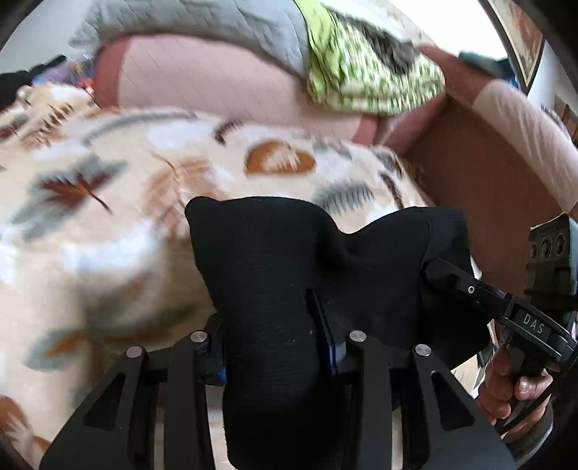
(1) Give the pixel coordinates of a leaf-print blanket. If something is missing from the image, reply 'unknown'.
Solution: [108, 217]
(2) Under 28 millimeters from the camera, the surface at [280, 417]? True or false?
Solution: false
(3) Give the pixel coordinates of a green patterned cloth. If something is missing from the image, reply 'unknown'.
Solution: [369, 83]
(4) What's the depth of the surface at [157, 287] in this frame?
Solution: approx. 164 millimeters
